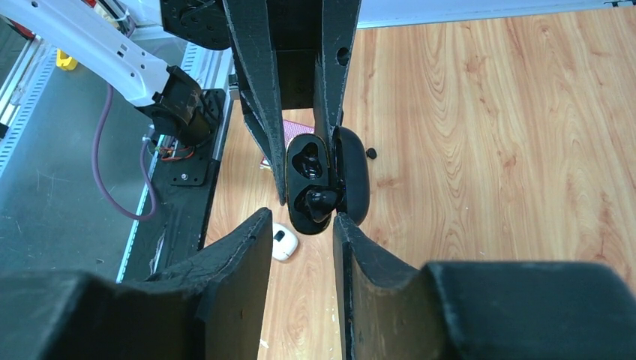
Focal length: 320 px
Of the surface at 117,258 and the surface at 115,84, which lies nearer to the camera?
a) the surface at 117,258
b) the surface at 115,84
b
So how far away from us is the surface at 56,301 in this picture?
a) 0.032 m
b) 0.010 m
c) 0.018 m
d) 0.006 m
a
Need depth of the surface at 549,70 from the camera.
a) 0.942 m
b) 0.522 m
b
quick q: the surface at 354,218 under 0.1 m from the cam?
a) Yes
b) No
b
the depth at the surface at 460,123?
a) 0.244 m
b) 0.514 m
b
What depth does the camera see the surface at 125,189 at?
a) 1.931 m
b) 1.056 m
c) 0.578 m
c
